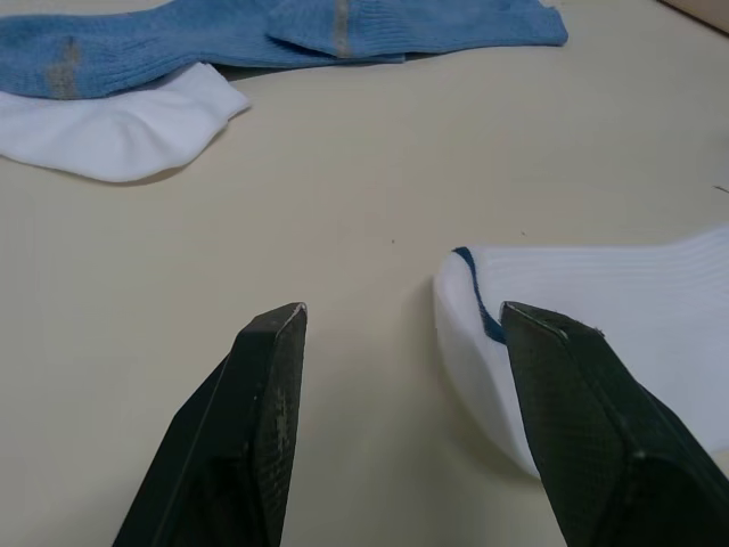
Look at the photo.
### So is the point at (362, 367) further from the camera than 3.4 inches, would you say? (Y/N)
Y

### Checking: how far is the point at (681, 245) from my camera right now (inches)?
approximately 7.4 inches

### Who's farther from the camera here, the point at (216, 411) or the point at (360, 38)?
the point at (360, 38)

### If I'm looking through this camera, how far away is the point at (442, 296) (inches)?
approximately 5.6 inches

### How far away does the point at (646, 400) sit from the point where this was shot (inches)?
approximately 2.4 inches

### Quick one: depth of the point at (369, 32) (inches)?
approximately 9.8 inches

### How far apart, point to point, are the point at (681, 245) and the point at (442, 296) (inches)?
approximately 4.7 inches

### Determine the distance from the point at (369, 32) to the point at (216, 411). (Unit: inches)
approximately 9.6 inches

